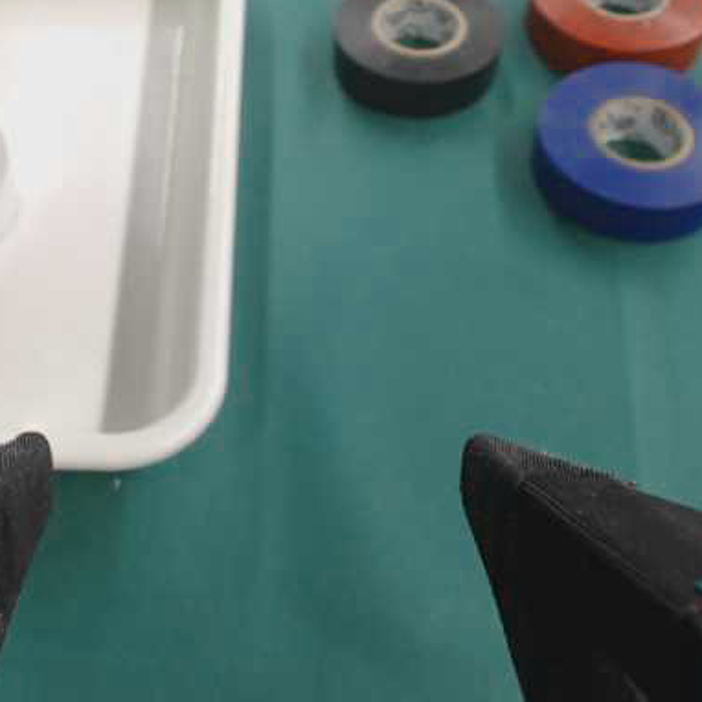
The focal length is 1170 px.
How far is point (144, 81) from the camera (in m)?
0.469
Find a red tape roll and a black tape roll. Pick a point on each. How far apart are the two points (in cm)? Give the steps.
Red tape roll: at (581, 22), depth ≈ 46.2 cm
Black tape roll: at (419, 45), depth ≈ 47.6 cm
Gap across the image ≈ 6.2 cm
Depth gap = 47.6 − 46.2 = 1.4 cm
Total distance = √(gap across the image² + depth gap²) = √(6.2² + 1.4²) = 6.4 cm
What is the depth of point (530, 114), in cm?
46.0
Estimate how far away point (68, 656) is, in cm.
34.0
